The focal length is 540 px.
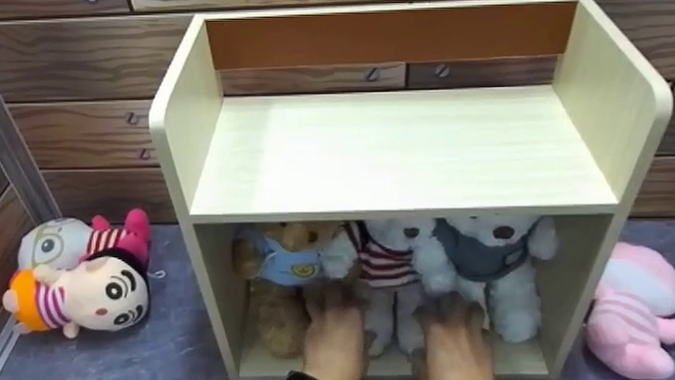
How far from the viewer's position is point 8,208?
84.1 cm

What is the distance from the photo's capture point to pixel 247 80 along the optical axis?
2.424 feet

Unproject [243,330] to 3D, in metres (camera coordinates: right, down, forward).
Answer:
(-0.126, 0.187, 0.719)

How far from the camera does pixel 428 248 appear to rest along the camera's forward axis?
637 mm

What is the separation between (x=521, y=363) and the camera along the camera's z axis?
2.233 ft

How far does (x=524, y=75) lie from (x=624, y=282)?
29.2 centimetres

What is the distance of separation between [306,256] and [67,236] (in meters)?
0.372

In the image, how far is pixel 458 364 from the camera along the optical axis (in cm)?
56.5

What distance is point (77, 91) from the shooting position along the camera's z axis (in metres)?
0.762

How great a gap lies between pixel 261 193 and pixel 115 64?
364 mm

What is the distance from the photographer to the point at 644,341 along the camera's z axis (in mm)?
652

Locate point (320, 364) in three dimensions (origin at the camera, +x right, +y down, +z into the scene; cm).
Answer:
(-1.9, 18.0, 56.3)

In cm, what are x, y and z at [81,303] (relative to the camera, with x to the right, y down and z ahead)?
(-33.4, 14.8, 69.3)

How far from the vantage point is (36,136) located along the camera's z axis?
0.819 meters

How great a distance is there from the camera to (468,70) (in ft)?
2.405
